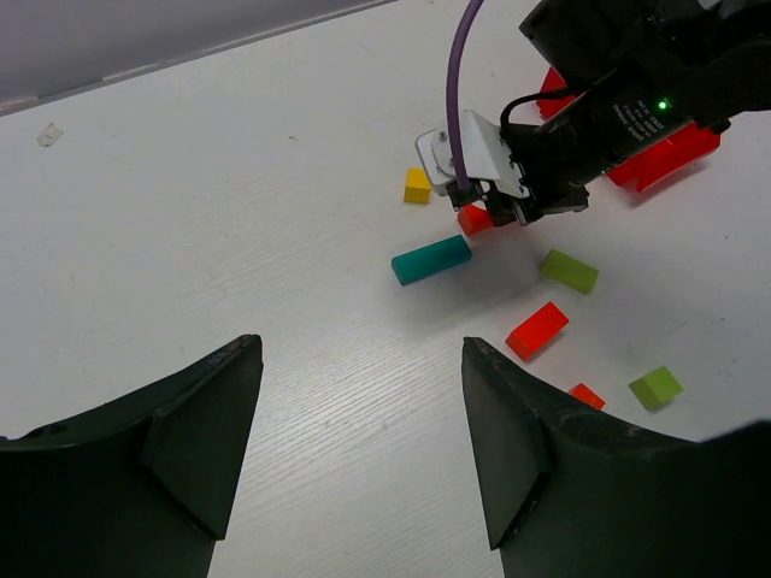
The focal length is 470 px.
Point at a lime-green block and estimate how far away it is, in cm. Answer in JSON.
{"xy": [566, 270], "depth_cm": 45.6}
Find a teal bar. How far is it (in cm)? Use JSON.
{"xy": [427, 261], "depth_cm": 45.2}
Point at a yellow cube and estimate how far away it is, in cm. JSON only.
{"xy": [418, 187], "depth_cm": 47.6}
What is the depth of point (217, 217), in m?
0.480
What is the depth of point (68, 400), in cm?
39.5
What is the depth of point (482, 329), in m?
0.437
